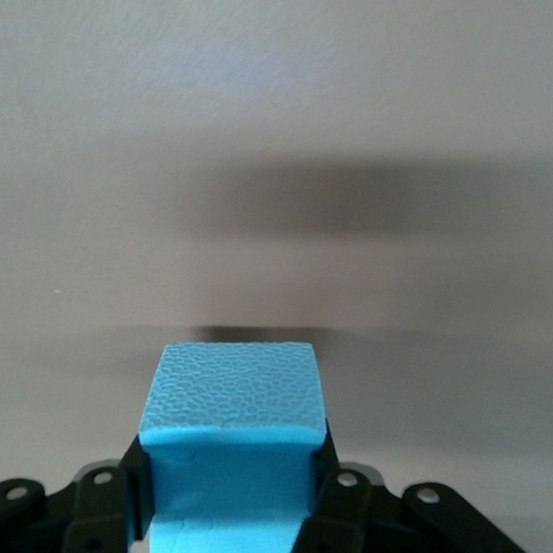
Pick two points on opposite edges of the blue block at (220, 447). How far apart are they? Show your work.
Physical size ~ 5.2 cm
Edges: (144, 447), (318, 447)
Size in the image = 318 - 144 = 174 px
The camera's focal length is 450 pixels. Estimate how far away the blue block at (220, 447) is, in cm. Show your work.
Depth = focal length * physical size / size in the image = 450 * 5.2 / 174 = 13.4 cm
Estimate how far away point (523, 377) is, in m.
0.21
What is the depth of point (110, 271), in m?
0.20
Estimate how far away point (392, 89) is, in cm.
16.9
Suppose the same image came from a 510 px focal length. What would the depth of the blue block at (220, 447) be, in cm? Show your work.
Depth = focal length * physical size / size in the image = 510 * 5.2 / 174 = 15.2 cm
